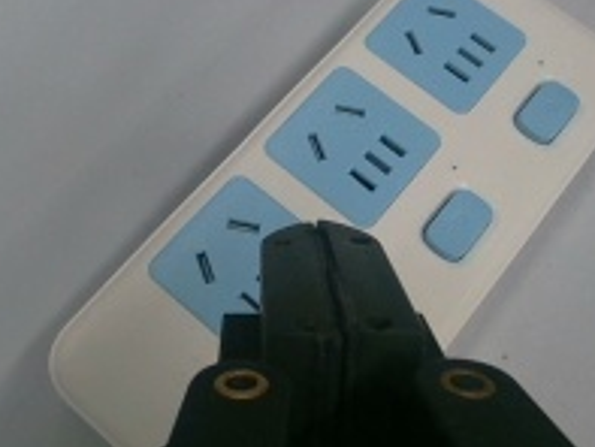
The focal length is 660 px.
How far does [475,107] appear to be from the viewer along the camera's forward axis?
0.18 metres

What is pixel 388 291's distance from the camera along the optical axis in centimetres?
8.9

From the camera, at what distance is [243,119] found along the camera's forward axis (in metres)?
0.20

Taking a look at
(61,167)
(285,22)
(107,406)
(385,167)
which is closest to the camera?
(107,406)

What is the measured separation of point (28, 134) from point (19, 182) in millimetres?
16

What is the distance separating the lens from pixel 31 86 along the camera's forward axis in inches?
7.72

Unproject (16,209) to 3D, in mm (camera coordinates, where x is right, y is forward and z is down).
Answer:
(-81, 183, -4)

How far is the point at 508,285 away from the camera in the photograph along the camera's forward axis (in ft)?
0.63

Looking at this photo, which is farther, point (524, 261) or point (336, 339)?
point (524, 261)

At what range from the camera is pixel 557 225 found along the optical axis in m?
0.20

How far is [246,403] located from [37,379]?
12.0cm

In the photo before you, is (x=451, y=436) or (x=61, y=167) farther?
(x=61, y=167)

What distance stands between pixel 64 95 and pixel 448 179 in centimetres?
11.6

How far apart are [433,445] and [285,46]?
0.534 feet

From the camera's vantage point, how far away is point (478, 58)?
0.18m

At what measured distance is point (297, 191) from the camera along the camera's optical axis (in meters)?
0.16

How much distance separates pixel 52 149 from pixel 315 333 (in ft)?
0.45

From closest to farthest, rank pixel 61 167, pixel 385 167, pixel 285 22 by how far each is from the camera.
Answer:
pixel 385 167 < pixel 61 167 < pixel 285 22

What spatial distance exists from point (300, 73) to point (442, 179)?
0.211 feet

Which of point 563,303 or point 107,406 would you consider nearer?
point 107,406

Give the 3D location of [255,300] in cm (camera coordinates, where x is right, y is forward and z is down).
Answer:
(-1.0, 15.2, 1.8)

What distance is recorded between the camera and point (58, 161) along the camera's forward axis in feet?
0.62

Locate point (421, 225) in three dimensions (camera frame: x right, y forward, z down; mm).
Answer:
(30, 163, 0)
